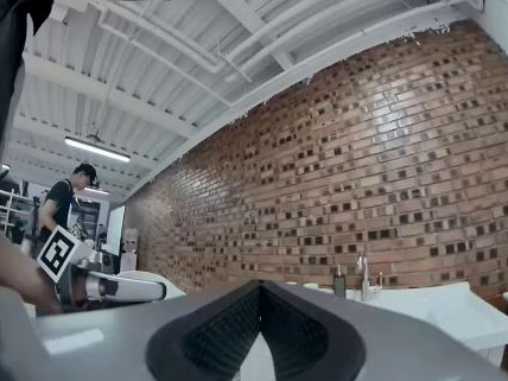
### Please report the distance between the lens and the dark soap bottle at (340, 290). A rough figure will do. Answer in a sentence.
I'd estimate 813 mm.

